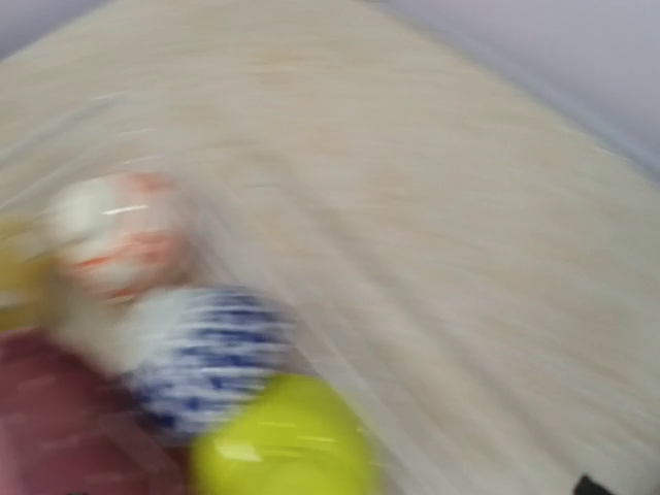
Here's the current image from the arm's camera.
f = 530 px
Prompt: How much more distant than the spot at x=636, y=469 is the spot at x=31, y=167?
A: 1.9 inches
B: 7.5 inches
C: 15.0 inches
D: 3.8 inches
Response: B

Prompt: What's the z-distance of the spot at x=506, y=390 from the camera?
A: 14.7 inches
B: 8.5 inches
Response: A

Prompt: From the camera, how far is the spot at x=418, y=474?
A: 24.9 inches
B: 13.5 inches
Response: B

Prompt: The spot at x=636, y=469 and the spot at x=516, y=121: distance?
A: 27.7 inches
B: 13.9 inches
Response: B

